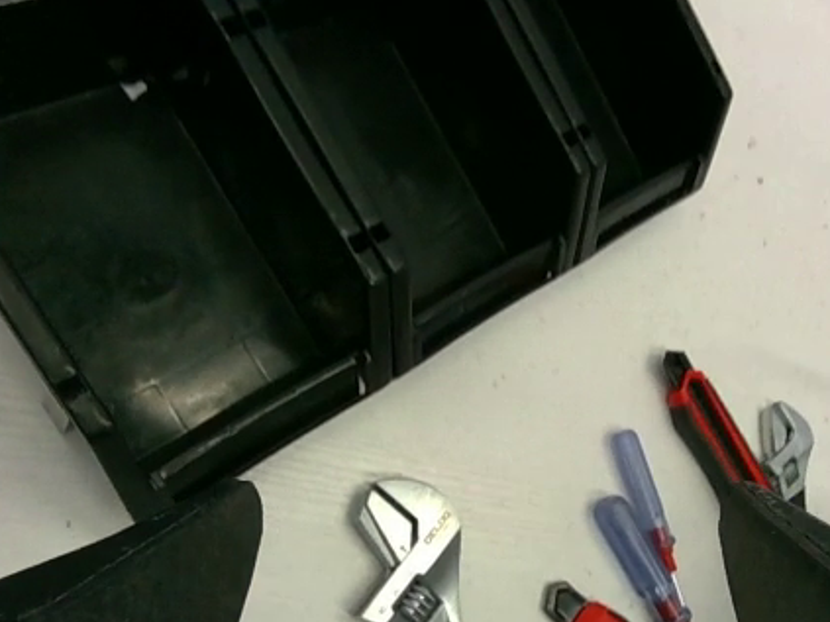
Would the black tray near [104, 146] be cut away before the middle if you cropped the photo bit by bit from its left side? yes
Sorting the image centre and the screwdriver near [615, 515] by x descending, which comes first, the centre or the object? the object
